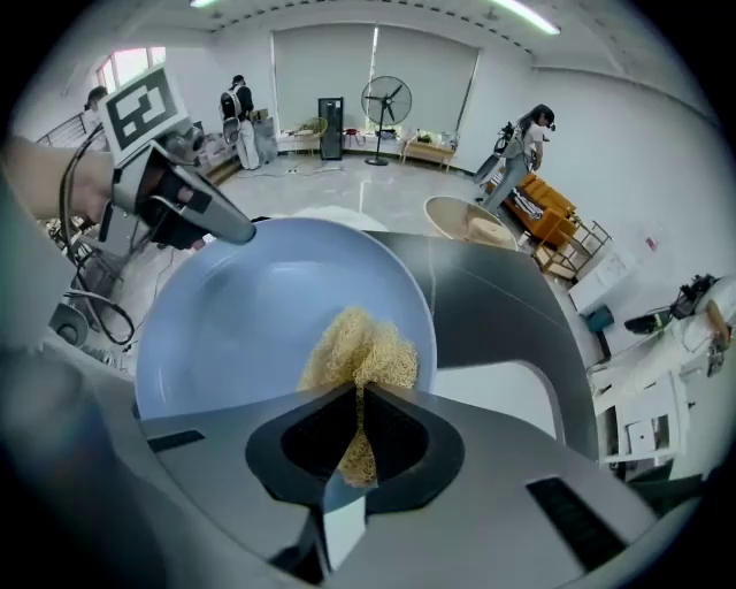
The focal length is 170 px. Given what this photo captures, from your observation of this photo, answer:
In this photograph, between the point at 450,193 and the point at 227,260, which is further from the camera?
the point at 450,193

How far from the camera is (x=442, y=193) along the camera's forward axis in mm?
2000

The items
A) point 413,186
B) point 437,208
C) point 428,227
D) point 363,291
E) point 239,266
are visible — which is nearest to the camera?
point 363,291

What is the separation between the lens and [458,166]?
2.664 meters

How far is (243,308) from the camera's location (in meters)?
0.136

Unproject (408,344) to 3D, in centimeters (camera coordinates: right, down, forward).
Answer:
(2.8, 3.2, 11.1)

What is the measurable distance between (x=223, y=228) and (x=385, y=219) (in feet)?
5.118

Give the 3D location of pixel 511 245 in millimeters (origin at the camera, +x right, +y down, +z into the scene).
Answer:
(751, -262, 732)

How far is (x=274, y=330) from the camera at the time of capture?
5.24 inches

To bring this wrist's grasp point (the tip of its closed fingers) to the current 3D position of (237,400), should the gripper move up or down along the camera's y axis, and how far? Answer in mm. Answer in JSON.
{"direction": "down", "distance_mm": 31}

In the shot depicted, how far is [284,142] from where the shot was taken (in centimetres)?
229.6

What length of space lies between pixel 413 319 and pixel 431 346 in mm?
23

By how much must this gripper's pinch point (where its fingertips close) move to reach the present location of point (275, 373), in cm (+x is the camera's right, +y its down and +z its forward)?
(-6.5, 0.8, 1.4)

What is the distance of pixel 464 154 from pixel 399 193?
211.7 cm

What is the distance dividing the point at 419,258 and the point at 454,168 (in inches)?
151.88

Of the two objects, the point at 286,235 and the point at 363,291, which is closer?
the point at 363,291

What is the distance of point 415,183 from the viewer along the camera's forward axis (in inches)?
82.01

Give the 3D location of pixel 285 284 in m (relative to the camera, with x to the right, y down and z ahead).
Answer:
(-0.073, -0.010, 0.149)

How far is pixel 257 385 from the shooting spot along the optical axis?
11.5 cm

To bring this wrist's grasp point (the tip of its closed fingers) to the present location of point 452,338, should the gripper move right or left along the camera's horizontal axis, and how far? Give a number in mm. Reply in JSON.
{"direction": "right", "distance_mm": 87}

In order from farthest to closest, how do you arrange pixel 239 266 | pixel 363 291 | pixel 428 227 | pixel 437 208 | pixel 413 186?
pixel 413 186 > pixel 428 227 > pixel 437 208 > pixel 239 266 > pixel 363 291

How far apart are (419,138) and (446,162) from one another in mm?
713

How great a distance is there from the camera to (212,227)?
0.416 feet

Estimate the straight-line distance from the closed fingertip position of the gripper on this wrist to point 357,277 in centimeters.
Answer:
7.6

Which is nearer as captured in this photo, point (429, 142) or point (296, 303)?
point (296, 303)

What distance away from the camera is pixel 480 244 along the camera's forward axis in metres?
0.237

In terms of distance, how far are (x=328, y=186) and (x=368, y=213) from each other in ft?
2.393
